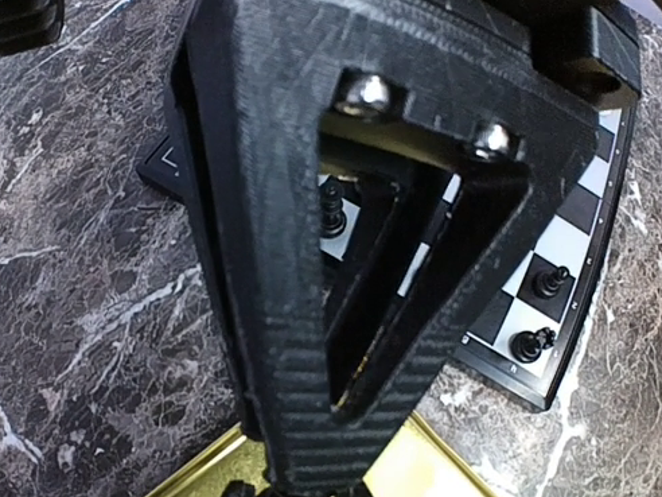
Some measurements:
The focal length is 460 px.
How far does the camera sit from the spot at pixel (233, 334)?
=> 8.0 cm.
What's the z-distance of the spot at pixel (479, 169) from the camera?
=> The spot at pixel (479, 169) sits about 7.2 cm away.
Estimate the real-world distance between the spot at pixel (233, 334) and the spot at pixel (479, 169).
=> 5.1 cm or so.
